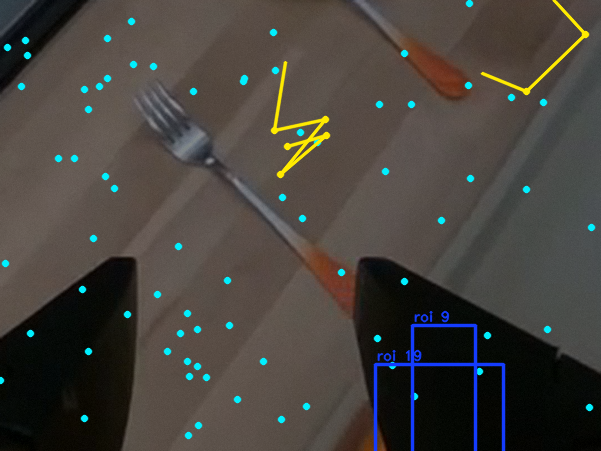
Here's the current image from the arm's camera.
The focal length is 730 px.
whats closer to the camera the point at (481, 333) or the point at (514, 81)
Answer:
The point at (481, 333)
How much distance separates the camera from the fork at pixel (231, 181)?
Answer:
47.7 cm
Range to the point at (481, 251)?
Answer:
46.5 cm
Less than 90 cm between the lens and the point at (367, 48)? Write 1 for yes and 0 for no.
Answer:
1
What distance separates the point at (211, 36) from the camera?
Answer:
51.8 cm
